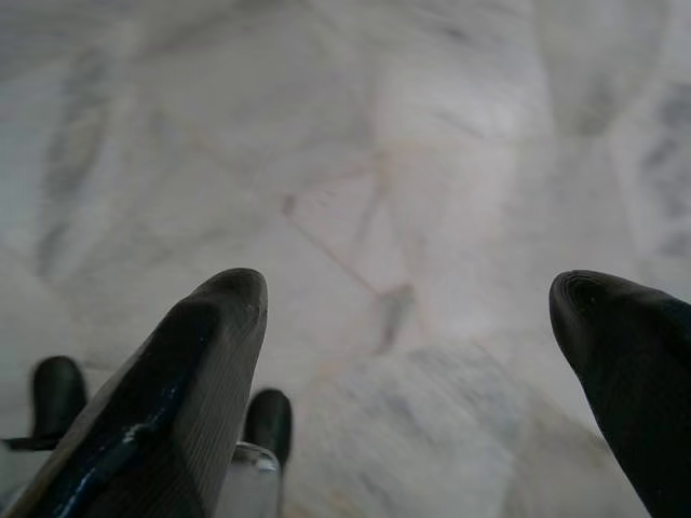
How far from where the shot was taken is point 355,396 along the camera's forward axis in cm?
66.5

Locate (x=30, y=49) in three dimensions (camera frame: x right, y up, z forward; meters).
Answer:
(-0.615, 0.399, 0.857)

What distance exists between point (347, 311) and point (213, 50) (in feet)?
1.907

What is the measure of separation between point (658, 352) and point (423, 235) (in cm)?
66.3

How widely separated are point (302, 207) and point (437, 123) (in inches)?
12.01

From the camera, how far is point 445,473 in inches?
25.77

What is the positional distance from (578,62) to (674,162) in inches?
10.50

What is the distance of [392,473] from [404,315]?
235mm

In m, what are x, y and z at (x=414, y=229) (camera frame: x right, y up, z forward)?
(0.114, 0.039, 0.723)

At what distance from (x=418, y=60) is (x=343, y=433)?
68.2cm

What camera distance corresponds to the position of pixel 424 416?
0.665m

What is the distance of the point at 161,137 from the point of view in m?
0.822

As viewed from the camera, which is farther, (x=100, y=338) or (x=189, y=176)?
(x=189, y=176)

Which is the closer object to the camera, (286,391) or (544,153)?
(286,391)

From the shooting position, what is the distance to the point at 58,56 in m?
0.855

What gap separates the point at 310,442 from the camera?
0.652m

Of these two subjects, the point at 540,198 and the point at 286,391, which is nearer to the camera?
the point at 286,391

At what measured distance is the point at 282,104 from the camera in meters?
0.822

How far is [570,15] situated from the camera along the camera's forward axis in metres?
0.861

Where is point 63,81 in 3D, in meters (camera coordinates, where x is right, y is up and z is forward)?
(-0.548, 0.334, 0.849)

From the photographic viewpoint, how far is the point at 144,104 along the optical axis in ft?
2.752
